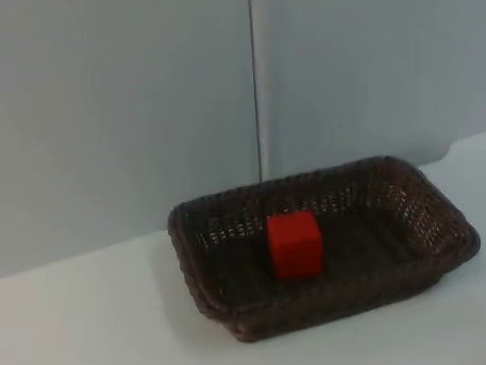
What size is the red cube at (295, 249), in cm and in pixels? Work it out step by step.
True span: about 6.7 cm
Edge pixels: (291, 214), (299, 277)
Apparent span = sqrt((299 - 291)^2 + (277 - 214)^2) = 64 px
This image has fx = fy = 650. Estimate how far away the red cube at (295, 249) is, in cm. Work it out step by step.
Distance from the camera = focal length * true span / apparent span = 650 * 6.7 / 64 = 68.0 cm
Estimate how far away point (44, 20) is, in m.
0.602
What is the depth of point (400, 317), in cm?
67.2
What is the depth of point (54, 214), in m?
0.728
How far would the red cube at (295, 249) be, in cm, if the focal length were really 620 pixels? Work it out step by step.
Distance from the camera = focal length * true span / apparent span = 620 * 6.7 / 64 = 64.9 cm
